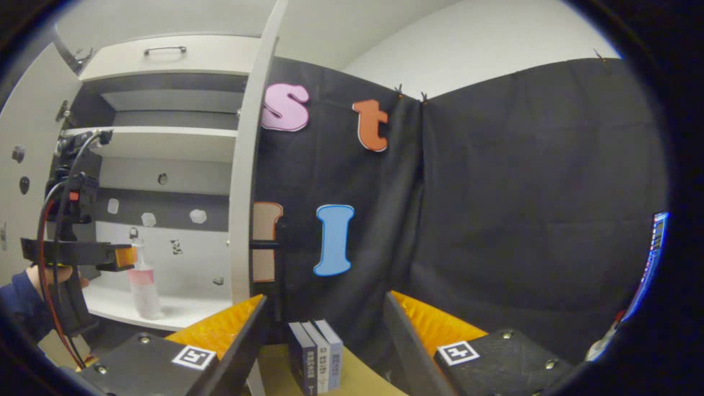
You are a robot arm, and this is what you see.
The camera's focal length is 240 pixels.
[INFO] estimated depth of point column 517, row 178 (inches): 27.9
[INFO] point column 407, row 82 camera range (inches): 54.3
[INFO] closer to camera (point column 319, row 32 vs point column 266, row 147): point column 266, row 147
